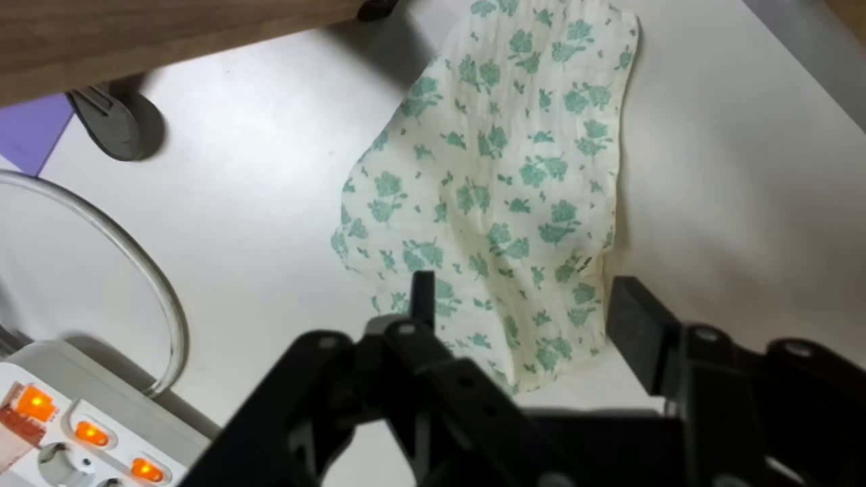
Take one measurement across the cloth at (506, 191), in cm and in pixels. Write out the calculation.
Physical span ≈ 16.1 cm
Opposite edges: (349, 174), (616, 203)
Span in the image = √((616 - 349)² + (203 - 174)²) = 269 px
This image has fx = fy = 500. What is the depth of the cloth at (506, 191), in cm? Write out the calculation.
Depth = focal length · physical span / span in the image = 500 · 16.1 / 269 = 29.9 cm
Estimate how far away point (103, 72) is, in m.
0.13
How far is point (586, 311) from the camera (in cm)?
31.2
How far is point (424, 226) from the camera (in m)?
0.29
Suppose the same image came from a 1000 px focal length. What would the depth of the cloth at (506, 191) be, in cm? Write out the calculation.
Depth = focal length · physical span / span in the image = 1000 · 16.1 / 269 = 59.9 cm
